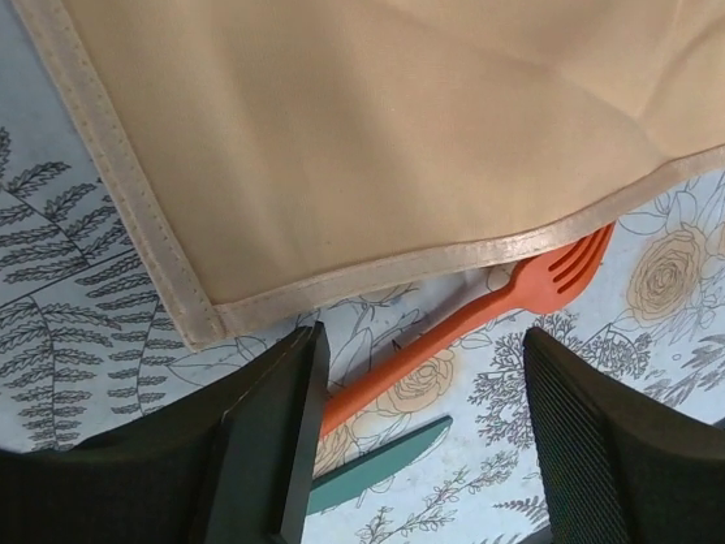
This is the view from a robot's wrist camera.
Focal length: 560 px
Tell me which of the point at (147, 392) and the point at (719, 141) is more distant from the lens.
point at (719, 141)

How far is the point at (522, 94) from where the picture was taken (cm)? Round it. Leave out the unit.
15

Please report the distance between the lens and the point at (617, 497). (in cm) Round it. Leave out the unit.
7

how far the point at (522, 94) from the point at (147, 392)
(in cm) Round it. Leave out the unit.
12

